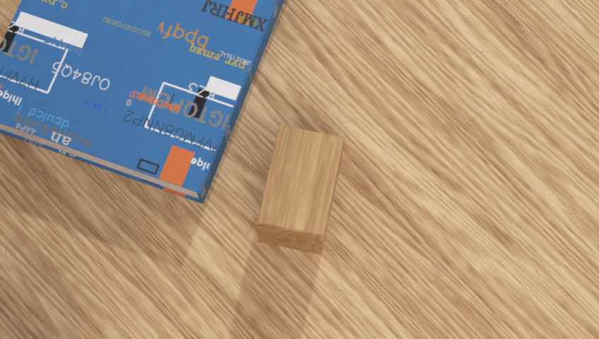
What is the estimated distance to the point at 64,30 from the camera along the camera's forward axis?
707 mm

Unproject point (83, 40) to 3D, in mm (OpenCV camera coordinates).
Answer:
(-132, -79, 705)

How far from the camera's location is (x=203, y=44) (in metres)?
0.70

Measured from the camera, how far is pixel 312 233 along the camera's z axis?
647 millimetres

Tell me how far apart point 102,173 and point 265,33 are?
5.22 inches

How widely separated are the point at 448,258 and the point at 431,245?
0.01 m

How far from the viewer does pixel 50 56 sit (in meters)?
0.70

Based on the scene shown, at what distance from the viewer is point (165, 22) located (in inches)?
27.92

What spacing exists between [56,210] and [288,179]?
148mm

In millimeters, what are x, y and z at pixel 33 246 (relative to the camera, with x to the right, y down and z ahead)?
(-160, 46, 692)

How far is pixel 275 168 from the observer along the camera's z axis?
0.66 metres

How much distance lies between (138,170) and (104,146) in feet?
0.08

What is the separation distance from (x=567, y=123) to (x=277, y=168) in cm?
19.1

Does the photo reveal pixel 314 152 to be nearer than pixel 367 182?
Yes

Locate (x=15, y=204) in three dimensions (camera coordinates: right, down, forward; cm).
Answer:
(-17.2, 2.1, 69.9)

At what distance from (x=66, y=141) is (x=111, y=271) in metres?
0.08

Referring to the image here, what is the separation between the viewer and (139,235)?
694mm

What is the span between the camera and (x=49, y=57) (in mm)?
702

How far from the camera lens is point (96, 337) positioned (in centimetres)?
67.6
